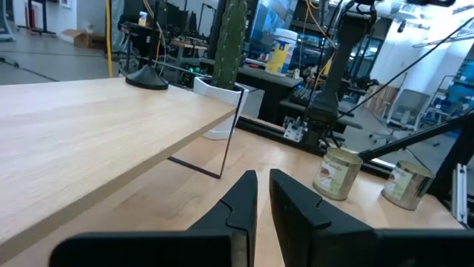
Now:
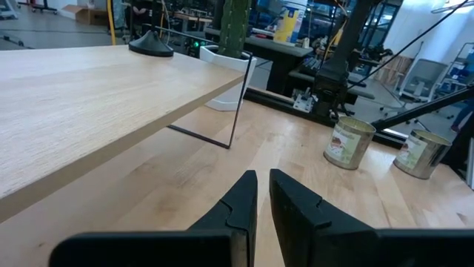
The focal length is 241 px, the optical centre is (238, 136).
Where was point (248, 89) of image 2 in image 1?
[240, 117]
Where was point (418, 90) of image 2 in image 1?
[405, 119]
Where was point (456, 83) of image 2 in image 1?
[439, 112]
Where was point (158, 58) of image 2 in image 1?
[154, 91]
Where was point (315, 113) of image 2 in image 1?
[305, 142]
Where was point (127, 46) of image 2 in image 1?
[123, 79]
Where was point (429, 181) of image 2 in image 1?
[415, 212]
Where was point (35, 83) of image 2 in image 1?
[33, 120]
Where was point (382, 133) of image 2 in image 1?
[370, 163]
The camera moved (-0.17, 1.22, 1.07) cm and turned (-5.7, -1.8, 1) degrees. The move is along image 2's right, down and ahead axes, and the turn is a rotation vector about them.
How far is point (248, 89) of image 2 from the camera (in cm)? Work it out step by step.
Match in image 1: (240, 117)
Lens distortion: small
Without the rotation = (240, 117) rotated by (5.7, 1.8, -1) degrees = (247, 92)
Shift in y = 92 - 89 = 3 px, too small to triangulate
Depth by eye ≈ 80.3 cm
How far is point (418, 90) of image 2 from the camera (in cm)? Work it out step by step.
Match in image 1: (405, 119)
Lens distortion: small
Without the rotation = (405, 119) rotated by (5.7, 1.8, -1) degrees = (418, 91)
Shift in y = 91 - 90 = 1 px, too small to triangulate
Depth by eye ≈ 407.5 cm
